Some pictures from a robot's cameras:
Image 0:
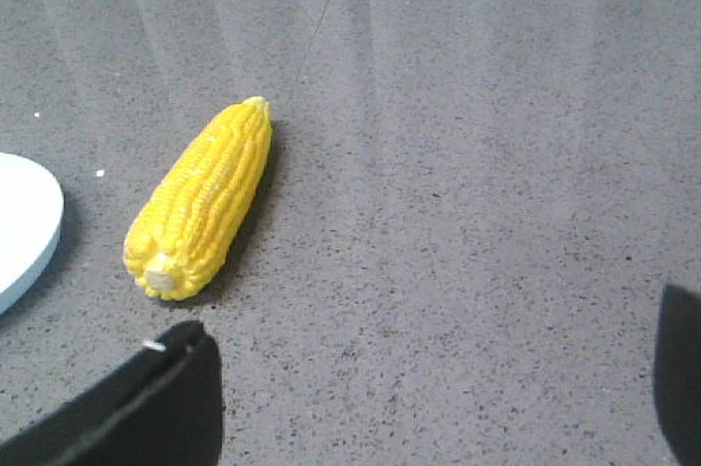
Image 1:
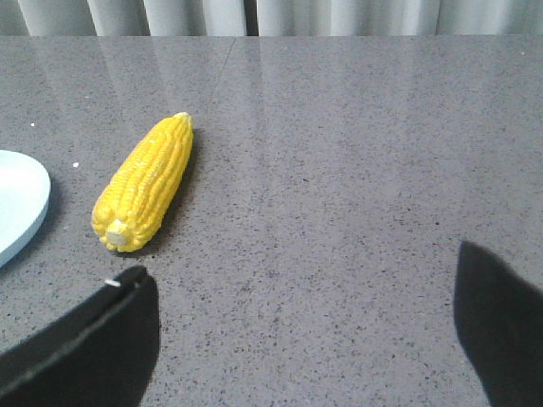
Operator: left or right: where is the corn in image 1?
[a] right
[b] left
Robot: [b] left
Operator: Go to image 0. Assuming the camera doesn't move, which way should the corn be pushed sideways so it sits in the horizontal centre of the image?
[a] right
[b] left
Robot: [a] right
